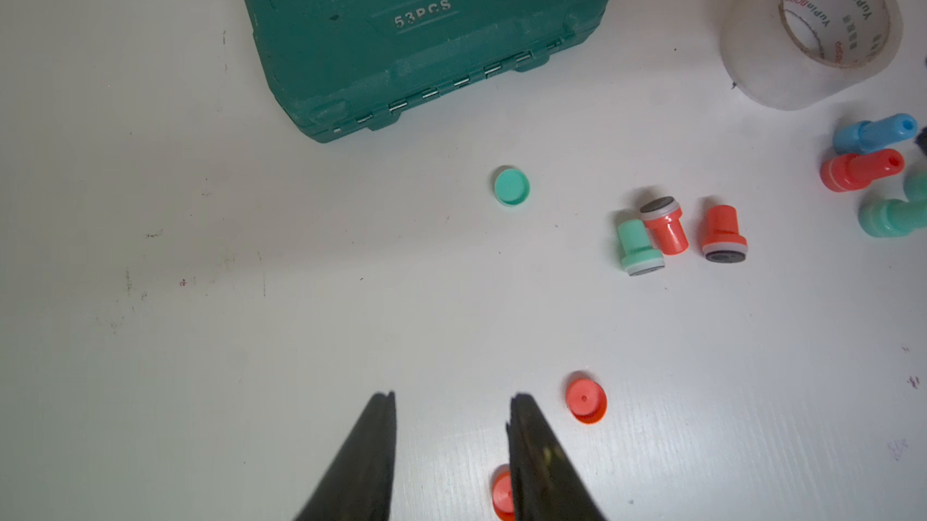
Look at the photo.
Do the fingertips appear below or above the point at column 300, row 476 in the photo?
above

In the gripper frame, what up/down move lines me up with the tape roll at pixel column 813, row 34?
0.070 meters up

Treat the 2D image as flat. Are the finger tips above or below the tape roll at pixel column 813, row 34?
below

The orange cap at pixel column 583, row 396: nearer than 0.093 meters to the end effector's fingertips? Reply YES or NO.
NO

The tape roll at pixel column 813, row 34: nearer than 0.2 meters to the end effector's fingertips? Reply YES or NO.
NO

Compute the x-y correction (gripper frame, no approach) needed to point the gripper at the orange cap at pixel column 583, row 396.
0.090 meters right, then 0.136 meters down

